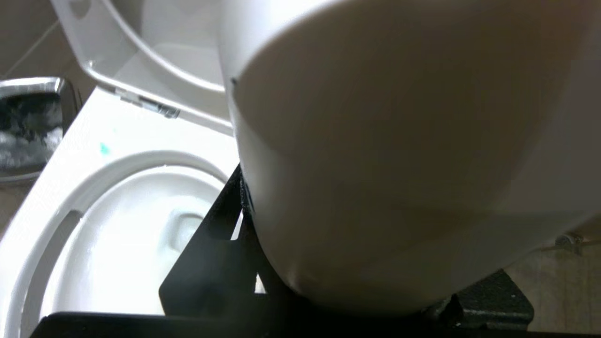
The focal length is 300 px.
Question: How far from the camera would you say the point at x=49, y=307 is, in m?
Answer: 0.430 m

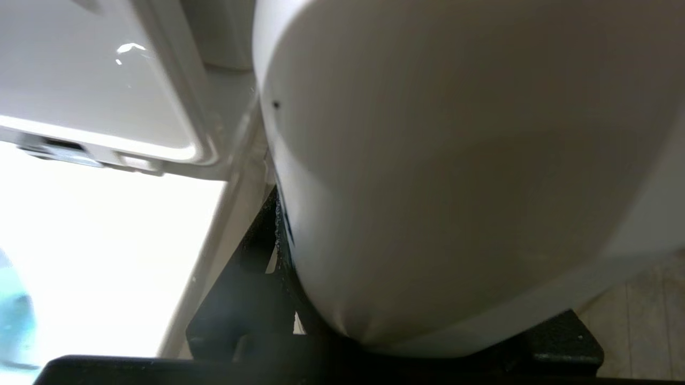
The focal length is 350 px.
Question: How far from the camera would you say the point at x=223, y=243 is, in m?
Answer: 0.276 m

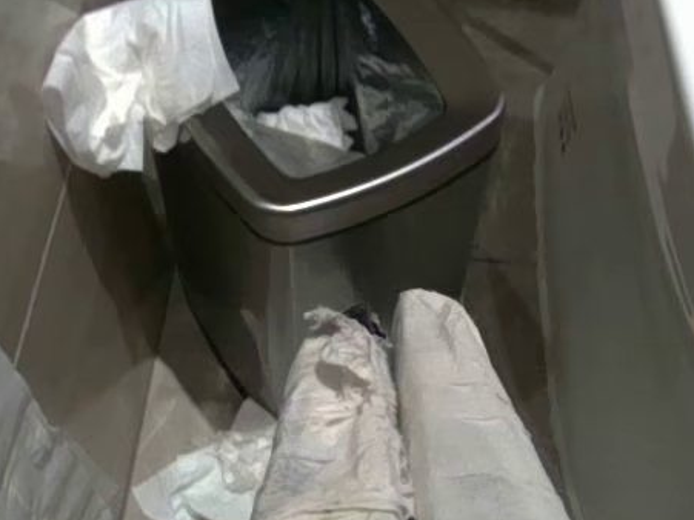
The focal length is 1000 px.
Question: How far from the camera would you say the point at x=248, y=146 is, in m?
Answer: 0.585 m

